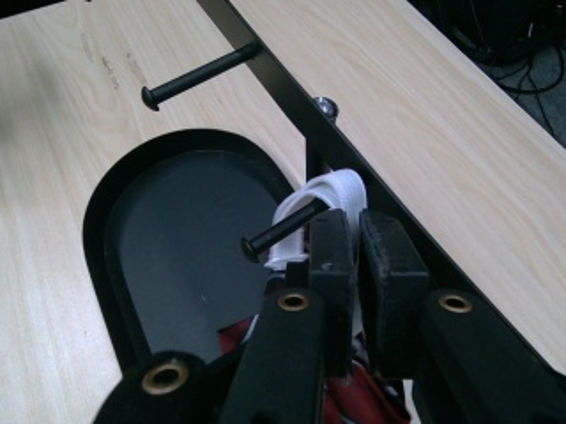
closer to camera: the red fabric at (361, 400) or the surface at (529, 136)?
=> red fabric at (361, 400)
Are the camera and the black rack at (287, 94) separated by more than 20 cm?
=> No
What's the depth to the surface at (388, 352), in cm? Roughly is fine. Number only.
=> 7
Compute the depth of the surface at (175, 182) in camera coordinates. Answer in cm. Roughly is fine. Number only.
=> 33
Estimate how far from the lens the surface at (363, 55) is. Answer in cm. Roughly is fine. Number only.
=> 40
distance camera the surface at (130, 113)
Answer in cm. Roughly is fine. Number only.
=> 38
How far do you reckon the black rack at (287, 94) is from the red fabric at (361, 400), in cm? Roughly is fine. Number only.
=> 19
